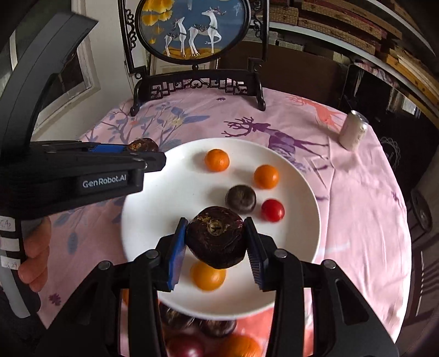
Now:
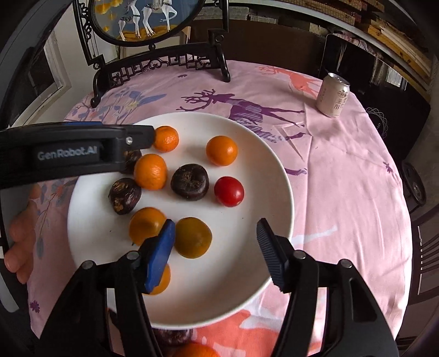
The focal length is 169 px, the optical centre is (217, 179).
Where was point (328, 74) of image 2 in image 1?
[351, 111]
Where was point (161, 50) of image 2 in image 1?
[204, 72]
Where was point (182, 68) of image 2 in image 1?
[221, 91]
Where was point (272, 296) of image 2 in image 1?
hidden
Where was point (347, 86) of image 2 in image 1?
[366, 124]
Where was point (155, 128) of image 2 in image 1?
[207, 149]
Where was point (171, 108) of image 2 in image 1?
[216, 131]
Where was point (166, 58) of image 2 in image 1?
[207, 79]
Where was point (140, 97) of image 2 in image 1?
[184, 115]
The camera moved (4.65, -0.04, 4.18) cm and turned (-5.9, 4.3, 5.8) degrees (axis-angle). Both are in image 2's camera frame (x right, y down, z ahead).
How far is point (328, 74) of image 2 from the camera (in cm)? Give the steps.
Same point in image 1: (351, 111)
Lens distortion: too large to triangulate
Estimated depth ~ 24.3 cm
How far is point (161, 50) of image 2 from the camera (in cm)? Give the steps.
Same point in image 1: (204, 72)
Lens distortion: too large to triangulate
Estimated depth ~ 32.8 cm
